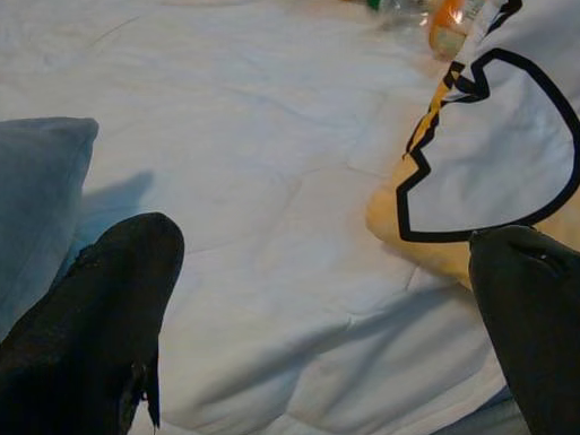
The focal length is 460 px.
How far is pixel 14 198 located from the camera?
305 millimetres

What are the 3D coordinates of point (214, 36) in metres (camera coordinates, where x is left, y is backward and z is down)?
(0.092, -0.553, -0.218)

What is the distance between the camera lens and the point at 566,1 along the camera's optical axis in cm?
24.4

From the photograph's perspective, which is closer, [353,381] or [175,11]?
[353,381]

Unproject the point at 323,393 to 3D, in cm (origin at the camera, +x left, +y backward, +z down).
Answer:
(-2.1, -28.6, 10.9)

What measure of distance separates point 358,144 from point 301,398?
0.193 meters

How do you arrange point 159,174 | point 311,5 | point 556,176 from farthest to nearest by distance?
point 311,5, point 159,174, point 556,176

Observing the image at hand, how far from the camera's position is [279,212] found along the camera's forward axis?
1.142ft

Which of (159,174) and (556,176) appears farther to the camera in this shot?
(159,174)

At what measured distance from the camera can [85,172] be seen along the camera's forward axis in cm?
36.6

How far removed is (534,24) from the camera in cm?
25.1

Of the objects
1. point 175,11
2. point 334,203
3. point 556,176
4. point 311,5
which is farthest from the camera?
point 175,11

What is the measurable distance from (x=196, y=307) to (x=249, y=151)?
5.84 inches

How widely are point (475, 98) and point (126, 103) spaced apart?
15.42 inches

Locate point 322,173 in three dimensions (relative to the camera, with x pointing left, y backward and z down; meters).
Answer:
(-0.025, -0.360, -0.034)

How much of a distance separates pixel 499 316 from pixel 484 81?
218mm

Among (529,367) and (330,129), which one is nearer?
(529,367)

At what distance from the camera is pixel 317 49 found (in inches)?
18.38

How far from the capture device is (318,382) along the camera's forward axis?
0.285 meters

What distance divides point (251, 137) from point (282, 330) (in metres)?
0.190

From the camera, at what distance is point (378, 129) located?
0.370 meters

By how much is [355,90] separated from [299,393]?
0.845ft

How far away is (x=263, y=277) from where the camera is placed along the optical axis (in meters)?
0.318
